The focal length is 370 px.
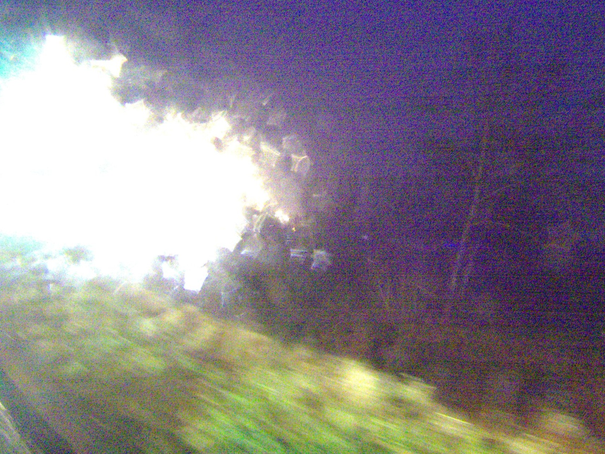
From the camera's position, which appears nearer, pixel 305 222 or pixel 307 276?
pixel 307 276

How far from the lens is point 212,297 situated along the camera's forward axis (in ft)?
56.0

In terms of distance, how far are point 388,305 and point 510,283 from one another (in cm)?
935

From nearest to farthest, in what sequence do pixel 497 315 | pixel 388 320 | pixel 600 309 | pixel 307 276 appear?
pixel 388 320, pixel 497 315, pixel 307 276, pixel 600 309

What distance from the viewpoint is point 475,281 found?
84.9 feet

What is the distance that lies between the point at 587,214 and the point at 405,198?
20.9 m

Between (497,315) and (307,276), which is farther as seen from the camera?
(307,276)

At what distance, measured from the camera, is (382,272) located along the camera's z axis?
22.9m

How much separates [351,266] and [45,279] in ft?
85.8

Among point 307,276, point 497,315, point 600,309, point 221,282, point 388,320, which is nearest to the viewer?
point 221,282

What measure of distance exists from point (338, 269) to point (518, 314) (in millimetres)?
13162

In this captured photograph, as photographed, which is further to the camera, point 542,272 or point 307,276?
point 307,276

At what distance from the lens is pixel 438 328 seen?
20996 mm

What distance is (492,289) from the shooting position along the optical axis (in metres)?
24.8

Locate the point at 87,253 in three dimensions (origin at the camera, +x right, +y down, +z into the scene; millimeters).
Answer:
(-7724, 910, 13461)

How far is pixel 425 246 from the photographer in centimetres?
2163

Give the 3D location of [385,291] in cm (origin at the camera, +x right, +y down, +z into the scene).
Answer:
(542, 407, 2413)

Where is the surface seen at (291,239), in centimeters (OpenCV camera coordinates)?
(-83, 90, 2869)

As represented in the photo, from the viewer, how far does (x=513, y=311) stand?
949 inches

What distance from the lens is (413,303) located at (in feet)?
77.6

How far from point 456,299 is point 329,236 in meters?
19.3

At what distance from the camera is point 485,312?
22.5m

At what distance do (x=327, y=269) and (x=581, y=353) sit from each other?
54.0 ft
